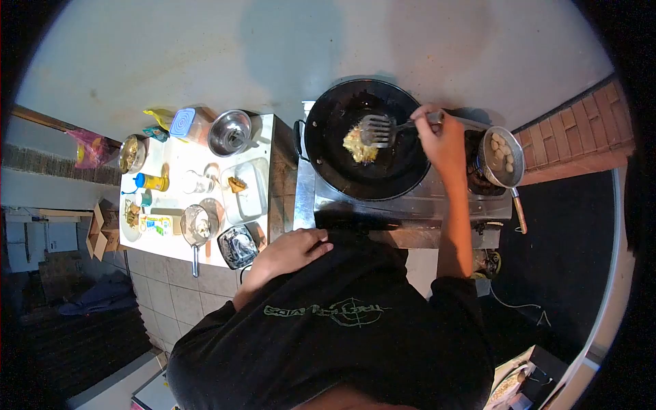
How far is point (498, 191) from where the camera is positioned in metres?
0.51

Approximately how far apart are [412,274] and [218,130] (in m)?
1.49

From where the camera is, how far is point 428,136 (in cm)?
26.8

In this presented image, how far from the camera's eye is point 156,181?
71.5 centimetres

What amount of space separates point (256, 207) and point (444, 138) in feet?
2.18

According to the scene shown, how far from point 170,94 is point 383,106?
679mm

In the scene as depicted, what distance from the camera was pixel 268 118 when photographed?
0.74 m

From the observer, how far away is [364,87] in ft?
1.62

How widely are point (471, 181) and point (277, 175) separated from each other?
1247 millimetres

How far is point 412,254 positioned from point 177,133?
1.48 m

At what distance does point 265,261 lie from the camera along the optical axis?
0.33 meters

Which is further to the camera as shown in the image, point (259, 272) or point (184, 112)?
point (184, 112)

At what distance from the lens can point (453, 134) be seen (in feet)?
0.80

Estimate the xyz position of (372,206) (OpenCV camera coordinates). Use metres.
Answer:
(0.138, 0.007, 0.561)

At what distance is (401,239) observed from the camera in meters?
0.67

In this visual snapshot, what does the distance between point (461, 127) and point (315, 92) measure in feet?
1.60

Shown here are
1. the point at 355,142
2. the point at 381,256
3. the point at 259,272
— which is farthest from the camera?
the point at 355,142

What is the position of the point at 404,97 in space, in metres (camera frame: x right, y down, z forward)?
(0.224, -0.289, 0.484)

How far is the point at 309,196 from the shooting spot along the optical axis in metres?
0.70

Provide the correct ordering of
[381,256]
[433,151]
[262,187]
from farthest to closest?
[262,187] > [381,256] > [433,151]

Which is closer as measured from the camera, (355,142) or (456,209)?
(456,209)

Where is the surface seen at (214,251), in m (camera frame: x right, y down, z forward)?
(-0.430, 0.189, 0.750)

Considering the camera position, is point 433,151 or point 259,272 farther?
point 259,272
